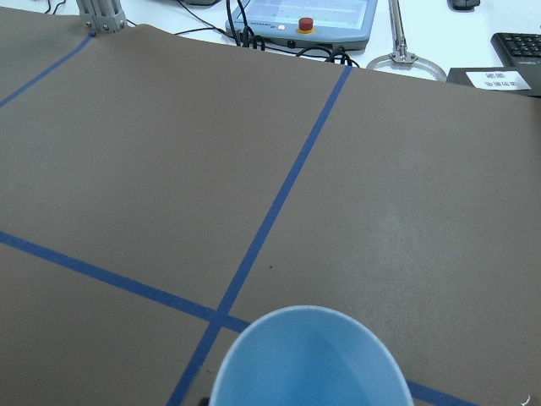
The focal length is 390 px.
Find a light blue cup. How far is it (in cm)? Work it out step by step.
Pixel: (307, 355)
Endpoints: (226, 356), (390, 356)
Size in pixels = 390 − 226 = 164 px
Actual size ≈ 6.6 cm
Distance from the camera = focal length × actual size ÷ size in pixels = 390 × 6.6 ÷ 164 = 15.7 cm
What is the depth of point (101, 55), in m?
0.582
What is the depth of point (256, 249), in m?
0.342
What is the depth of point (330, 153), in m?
0.423
